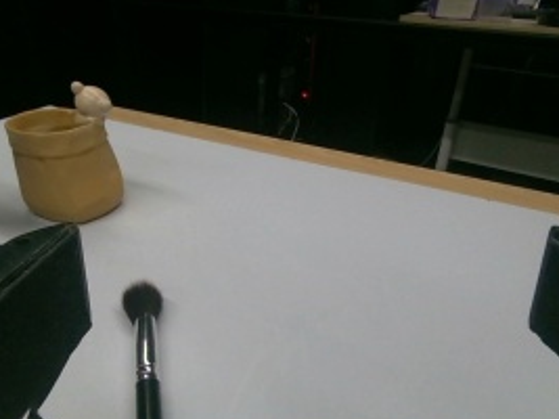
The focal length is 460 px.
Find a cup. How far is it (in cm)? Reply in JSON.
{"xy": [70, 177], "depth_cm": 35.5}
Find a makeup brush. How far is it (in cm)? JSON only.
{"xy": [141, 300], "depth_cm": 26.8}
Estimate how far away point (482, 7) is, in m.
1.12
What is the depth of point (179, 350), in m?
0.26
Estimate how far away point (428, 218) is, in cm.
38.6
